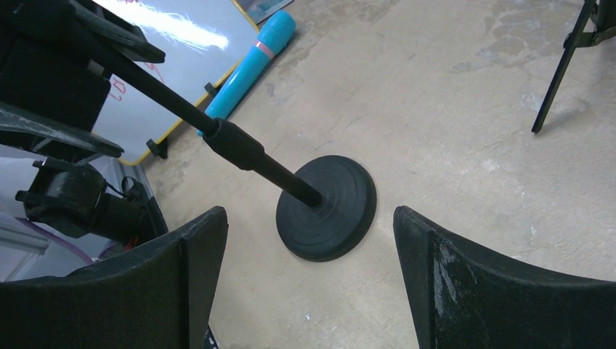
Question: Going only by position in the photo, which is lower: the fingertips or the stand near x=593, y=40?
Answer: The fingertips

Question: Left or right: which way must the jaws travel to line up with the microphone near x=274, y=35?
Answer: Left

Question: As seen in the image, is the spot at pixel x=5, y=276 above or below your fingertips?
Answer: Below

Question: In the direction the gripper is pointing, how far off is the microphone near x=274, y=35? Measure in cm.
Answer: 39.2 cm

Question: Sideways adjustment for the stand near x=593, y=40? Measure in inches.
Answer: Right by 8.1 in

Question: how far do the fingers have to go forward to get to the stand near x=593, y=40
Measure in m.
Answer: 0.139 m

